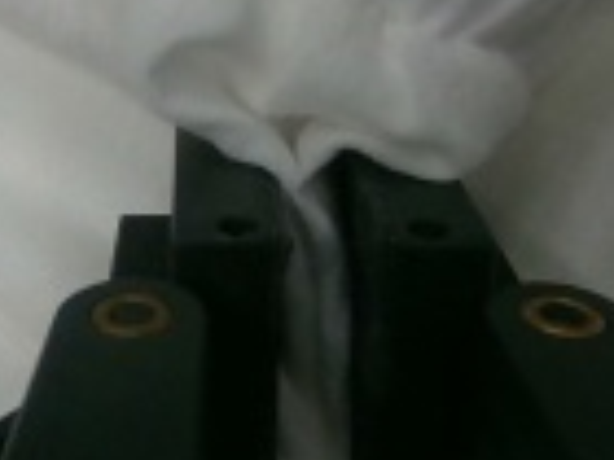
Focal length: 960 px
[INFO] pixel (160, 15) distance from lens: 0.091 meters.
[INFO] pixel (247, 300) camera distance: 0.079 meters.
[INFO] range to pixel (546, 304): 0.077 meters.
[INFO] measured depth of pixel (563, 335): 0.074 meters.
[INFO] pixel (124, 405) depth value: 0.062 meters.
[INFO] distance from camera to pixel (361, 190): 0.087 meters.
